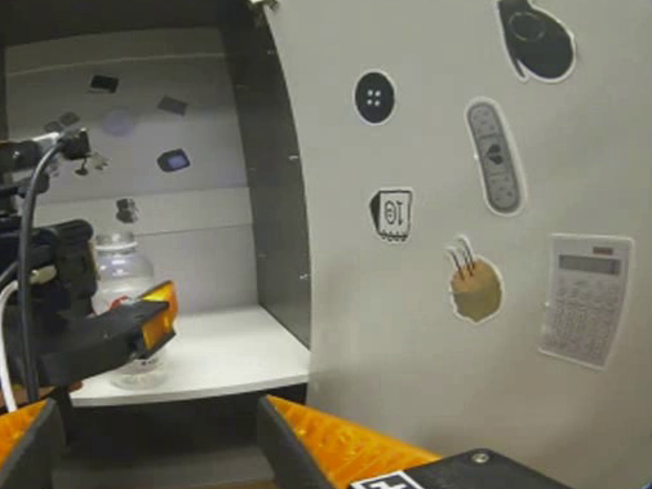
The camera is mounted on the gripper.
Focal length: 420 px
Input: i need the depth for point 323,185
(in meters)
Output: 0.387 meters.
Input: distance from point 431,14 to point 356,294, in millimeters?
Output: 249 millimeters.
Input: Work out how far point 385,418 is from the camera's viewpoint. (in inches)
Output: 12.5 inches.
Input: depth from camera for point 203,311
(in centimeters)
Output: 67.2 centimeters.
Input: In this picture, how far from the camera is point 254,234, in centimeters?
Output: 71.1 centimeters.
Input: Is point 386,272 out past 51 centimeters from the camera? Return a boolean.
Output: False
